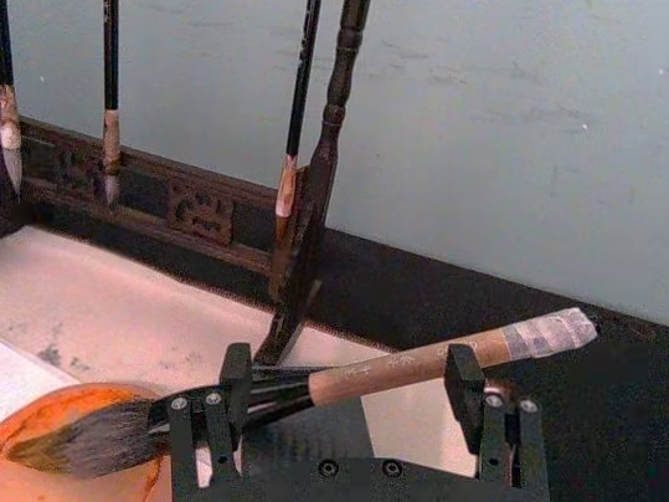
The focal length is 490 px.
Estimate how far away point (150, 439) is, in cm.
20.6
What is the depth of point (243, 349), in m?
0.16
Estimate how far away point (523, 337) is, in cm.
18.8
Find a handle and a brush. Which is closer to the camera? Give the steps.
Handle: at (555, 333), depth ≈ 18.5 cm
Brush: at (124, 434), depth ≈ 20.8 cm
Depths: 18.5 < 20.8
Closer to the camera: handle
